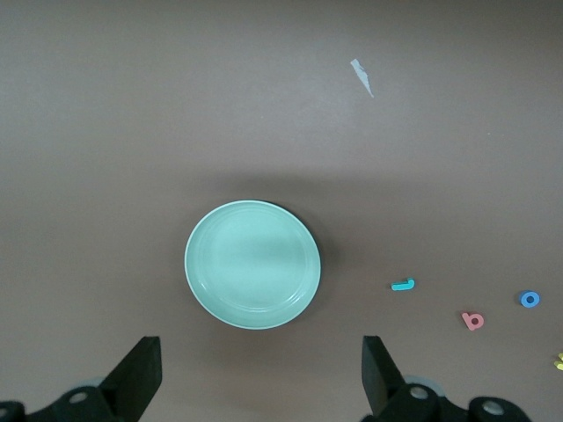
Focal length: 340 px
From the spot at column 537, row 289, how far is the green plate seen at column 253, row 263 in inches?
About 16.5 in
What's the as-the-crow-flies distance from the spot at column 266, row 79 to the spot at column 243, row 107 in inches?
About 2.0 in
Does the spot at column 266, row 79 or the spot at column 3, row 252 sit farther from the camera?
The spot at column 3, row 252
